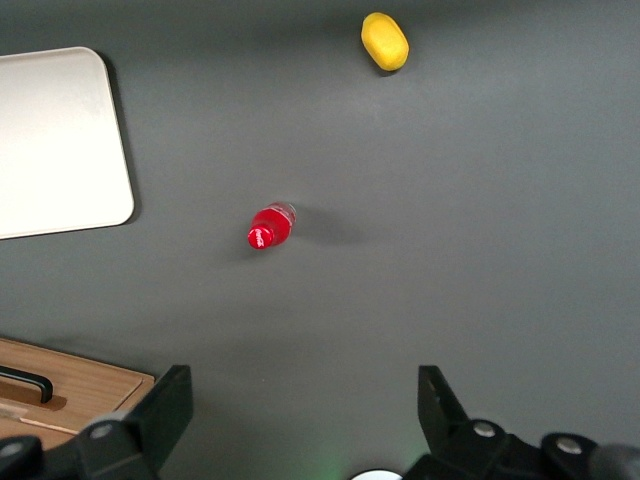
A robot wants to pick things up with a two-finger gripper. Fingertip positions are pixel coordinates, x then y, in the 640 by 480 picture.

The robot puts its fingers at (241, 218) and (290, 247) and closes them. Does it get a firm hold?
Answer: Yes

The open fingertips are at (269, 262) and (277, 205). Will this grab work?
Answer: Yes

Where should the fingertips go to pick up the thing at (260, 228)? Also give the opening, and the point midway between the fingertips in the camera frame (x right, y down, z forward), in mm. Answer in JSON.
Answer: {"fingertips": [[251, 214], [286, 245]], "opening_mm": 57, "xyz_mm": [-66, -13, 463]}

